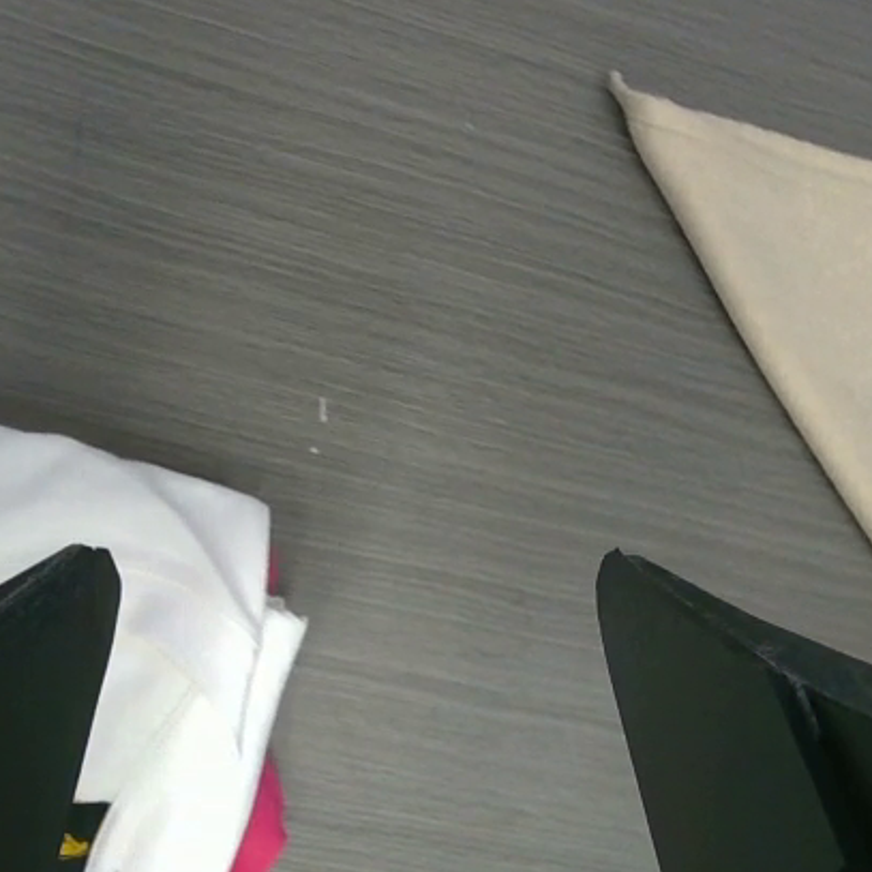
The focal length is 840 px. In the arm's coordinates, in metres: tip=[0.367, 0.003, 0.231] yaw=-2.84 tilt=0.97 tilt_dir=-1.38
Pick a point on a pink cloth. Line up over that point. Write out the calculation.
Pink cloth: at (266, 836)
Spot straight below the gripper: (280, 549)
Error right in the picture: about -0.005 m
Error up in the picture: about -0.111 m
Picture right, in the arm's axes = (cos(yaw), sin(yaw)) = (cos(-2.84), sin(-2.84)) = (-0.955, -0.297)
Picture up, in the arm's axes = (-sin(yaw), cos(yaw)) = (0.297, -0.955)
Move = error right * picture right + error up * picture up = -0.005 * (-0.955, -0.297) + (-0.111) * (0.297, -0.955) = (-0.028, 0.107) m
Goal = tip + move = (0.367, 0.003) + (-0.028, 0.107) = (0.339, 0.110) m
Length of the move = sqrt((-0.028)^2 + 0.107^2) = 0.111 m
Lined up before moving (within 0.02 m)? 0.111 >= 0.02, so no
